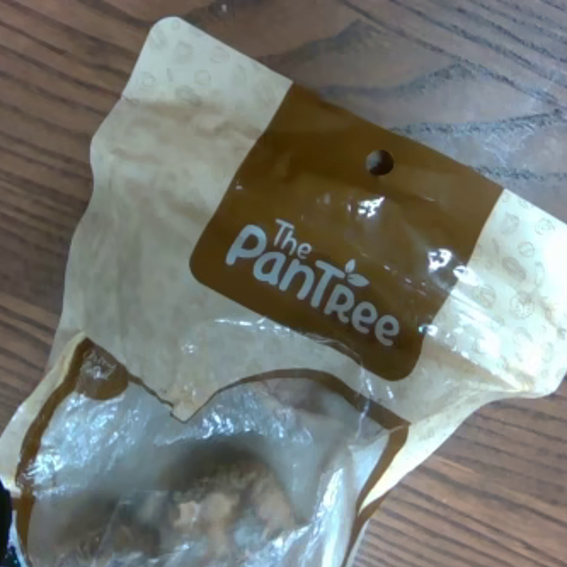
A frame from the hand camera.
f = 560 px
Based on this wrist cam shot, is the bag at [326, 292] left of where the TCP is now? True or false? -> False
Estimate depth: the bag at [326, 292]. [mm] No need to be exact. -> 155
